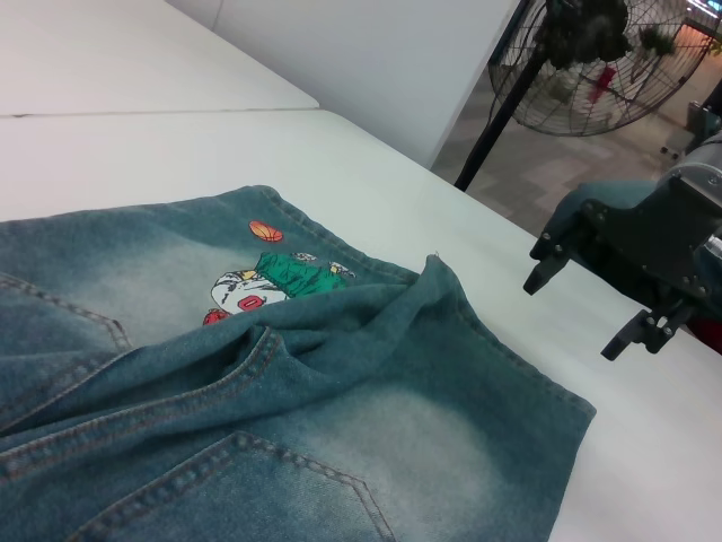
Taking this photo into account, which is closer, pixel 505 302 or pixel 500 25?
pixel 505 302

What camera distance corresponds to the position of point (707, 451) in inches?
20.98

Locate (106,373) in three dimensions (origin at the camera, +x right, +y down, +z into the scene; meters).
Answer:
(-0.102, 0.041, 0.288)

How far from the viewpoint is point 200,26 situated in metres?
1.000

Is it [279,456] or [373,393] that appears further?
[373,393]

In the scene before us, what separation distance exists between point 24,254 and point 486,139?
162.1cm

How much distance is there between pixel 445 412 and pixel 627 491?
12.8 cm

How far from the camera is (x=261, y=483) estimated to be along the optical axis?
31.0cm

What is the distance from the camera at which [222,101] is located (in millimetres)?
764

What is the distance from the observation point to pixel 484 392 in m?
0.465

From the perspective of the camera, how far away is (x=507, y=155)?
4.072m

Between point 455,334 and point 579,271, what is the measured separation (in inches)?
12.91

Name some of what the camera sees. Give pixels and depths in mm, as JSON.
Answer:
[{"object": "shorts", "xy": [225, 452], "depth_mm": 314}, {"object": "black floor fan", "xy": [598, 57], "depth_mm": 1728}]

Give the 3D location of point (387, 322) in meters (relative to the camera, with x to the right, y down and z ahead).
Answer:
(0.023, 0.032, 0.460)

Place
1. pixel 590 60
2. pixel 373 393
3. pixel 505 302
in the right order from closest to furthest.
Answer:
pixel 373 393, pixel 505 302, pixel 590 60

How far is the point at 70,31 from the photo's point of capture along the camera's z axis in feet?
2.428

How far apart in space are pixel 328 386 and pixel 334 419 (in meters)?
0.021

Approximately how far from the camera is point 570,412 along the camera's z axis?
1.604 ft
